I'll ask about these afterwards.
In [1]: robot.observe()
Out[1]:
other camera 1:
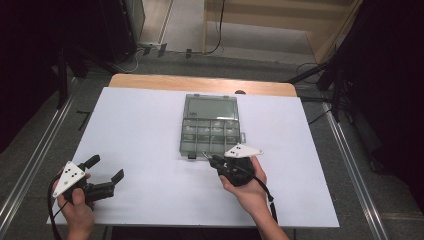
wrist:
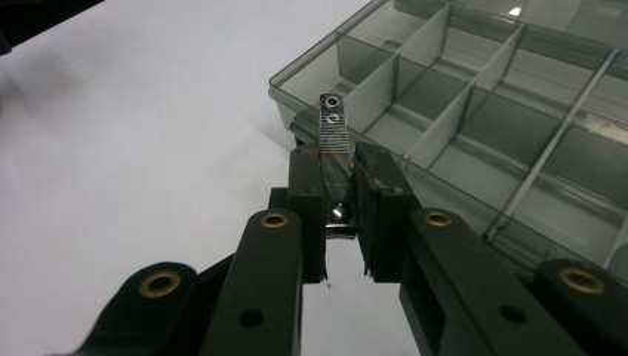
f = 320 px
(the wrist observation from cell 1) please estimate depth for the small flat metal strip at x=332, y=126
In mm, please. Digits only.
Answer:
120
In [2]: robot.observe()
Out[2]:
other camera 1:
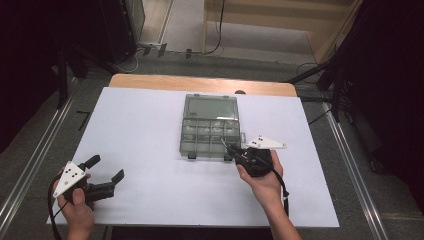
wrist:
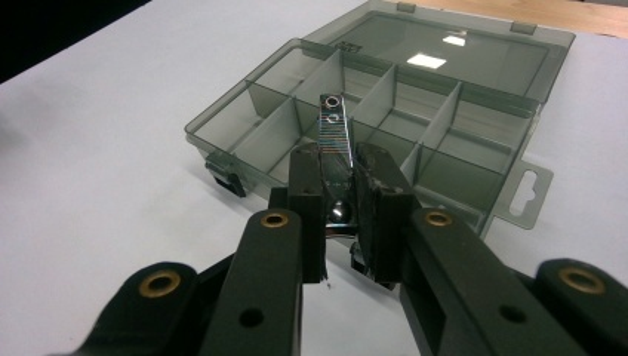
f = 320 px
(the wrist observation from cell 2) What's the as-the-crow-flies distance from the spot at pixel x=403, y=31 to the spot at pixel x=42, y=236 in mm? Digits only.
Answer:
364
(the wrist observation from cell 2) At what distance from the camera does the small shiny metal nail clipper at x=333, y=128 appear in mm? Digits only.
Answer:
122
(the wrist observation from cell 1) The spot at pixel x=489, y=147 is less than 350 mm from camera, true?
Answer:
Yes.
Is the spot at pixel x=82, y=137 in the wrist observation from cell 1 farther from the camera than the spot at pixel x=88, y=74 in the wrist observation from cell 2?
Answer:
No.
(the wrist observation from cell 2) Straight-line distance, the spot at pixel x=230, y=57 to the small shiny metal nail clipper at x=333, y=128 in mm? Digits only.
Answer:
276
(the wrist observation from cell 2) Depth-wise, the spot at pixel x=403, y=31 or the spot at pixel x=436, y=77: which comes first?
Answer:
spot at pixel x=436, y=77
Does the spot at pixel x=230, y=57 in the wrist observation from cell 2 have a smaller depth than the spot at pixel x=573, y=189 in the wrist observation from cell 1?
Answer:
No.
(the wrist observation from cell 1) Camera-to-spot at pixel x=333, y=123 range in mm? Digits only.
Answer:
121
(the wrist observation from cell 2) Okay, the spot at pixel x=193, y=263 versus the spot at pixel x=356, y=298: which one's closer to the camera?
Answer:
spot at pixel x=356, y=298
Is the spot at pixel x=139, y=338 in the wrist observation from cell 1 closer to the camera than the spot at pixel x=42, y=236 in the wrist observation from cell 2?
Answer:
Yes.
